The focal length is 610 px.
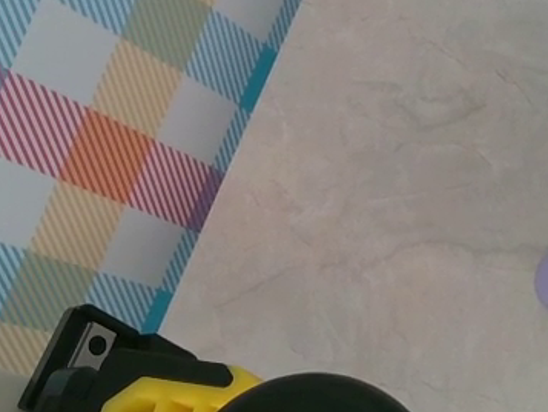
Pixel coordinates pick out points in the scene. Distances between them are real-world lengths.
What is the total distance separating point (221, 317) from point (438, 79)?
0.327 m

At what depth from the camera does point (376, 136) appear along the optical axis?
22.22 inches

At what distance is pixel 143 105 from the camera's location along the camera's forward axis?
0.731 m

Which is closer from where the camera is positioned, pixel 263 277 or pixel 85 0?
pixel 263 277

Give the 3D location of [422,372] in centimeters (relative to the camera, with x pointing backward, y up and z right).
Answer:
(-43.6, -12.4, 11.1)

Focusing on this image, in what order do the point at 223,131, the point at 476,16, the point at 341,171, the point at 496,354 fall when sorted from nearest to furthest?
the point at 496,354, the point at 476,16, the point at 341,171, the point at 223,131

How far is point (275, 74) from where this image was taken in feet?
2.411

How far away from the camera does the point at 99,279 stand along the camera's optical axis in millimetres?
742

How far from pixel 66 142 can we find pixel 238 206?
0.204 metres

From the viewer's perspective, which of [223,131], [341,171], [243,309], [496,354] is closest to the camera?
[496,354]

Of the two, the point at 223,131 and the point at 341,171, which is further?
the point at 223,131

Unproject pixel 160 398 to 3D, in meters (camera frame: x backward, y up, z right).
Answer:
(-0.143, -0.046, -0.027)

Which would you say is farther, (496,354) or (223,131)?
(223,131)

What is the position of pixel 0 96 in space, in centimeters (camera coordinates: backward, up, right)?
(-64.5, 11.3, -28.2)

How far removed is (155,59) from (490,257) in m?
0.471

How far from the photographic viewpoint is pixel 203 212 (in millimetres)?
806

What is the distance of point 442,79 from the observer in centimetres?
52.7

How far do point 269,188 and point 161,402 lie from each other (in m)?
0.527

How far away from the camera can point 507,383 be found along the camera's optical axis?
38.5 cm

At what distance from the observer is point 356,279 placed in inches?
20.46

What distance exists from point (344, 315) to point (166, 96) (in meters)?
0.375

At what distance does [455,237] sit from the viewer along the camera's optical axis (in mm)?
458

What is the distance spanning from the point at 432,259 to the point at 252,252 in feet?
0.758
